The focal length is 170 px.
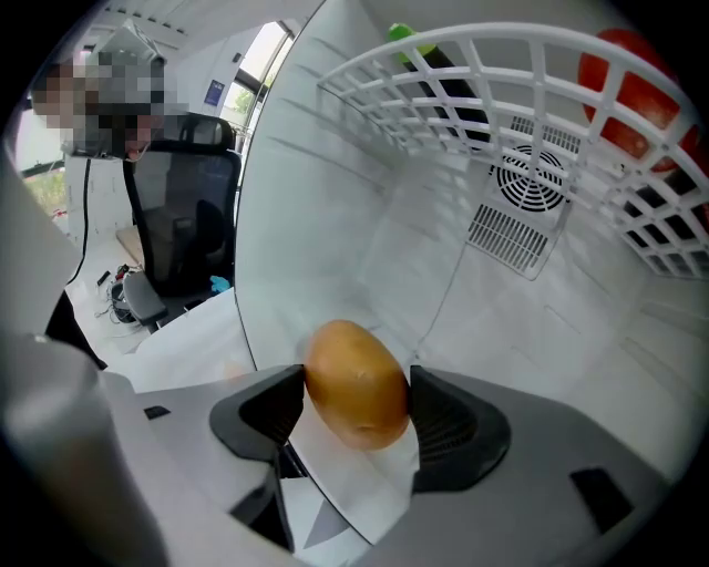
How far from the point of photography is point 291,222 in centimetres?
18.1

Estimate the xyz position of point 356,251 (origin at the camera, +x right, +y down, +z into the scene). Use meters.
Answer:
(0.001, -0.054, 0.273)

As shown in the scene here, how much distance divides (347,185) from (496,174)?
7.27 inches

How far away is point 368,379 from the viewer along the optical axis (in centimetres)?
9.3

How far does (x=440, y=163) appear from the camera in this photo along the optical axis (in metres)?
0.189

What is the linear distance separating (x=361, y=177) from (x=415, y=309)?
20.2 cm

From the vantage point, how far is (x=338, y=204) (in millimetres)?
204

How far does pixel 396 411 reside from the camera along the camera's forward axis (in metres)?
0.091

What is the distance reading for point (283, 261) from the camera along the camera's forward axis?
0.665 ft

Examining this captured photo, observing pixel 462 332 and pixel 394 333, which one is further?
pixel 394 333

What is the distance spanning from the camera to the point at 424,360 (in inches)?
9.03

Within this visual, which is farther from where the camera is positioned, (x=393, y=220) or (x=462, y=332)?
(x=393, y=220)

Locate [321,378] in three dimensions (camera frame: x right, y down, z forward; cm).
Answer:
(-2.1, 6.0, 9.8)

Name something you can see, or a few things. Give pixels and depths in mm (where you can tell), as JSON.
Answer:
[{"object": "golden-brown oval potato", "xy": [356, 381], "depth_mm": 92}, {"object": "white wire shelf", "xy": [500, 66]}]

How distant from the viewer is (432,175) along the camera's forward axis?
201 millimetres

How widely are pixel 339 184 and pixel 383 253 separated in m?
0.130

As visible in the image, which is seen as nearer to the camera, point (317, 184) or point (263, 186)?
point (263, 186)

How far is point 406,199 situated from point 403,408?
0.258m
